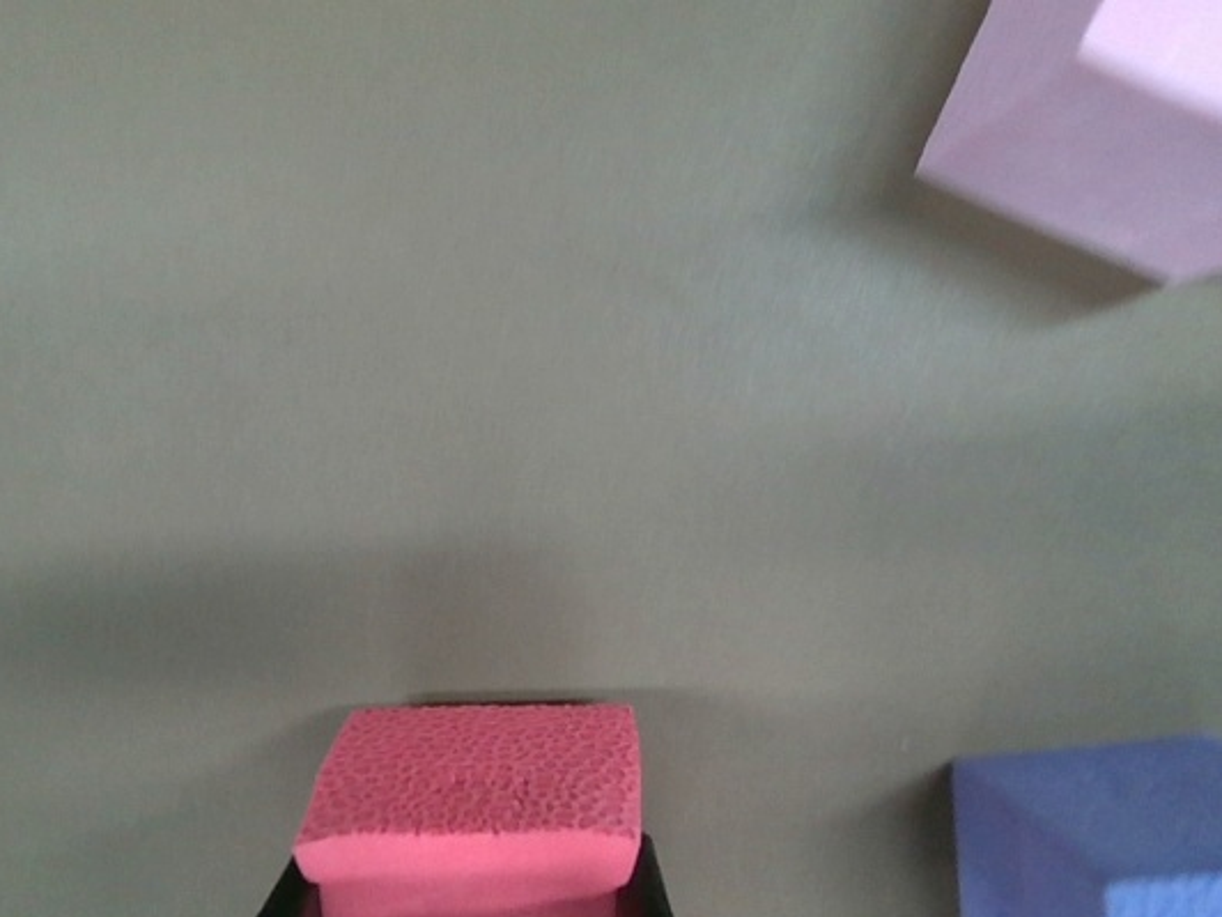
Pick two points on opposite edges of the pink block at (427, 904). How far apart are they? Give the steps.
Physical span ≈ 4.5 cm
Edge pixels: (325, 904), (614, 904)
Span in the image = 614 − 325 = 289 px
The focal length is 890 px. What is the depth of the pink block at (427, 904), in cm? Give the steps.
Depth = focal length × physical span ÷ span in the image = 890 × 4.5 ÷ 289 = 13.9 cm
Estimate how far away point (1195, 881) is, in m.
0.149
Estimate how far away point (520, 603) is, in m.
0.203
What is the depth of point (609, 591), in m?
0.203
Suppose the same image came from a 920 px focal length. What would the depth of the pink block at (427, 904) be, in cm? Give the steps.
Depth = focal length × physical span ÷ span in the image = 920 × 4.5 ÷ 289 = 14.3 cm
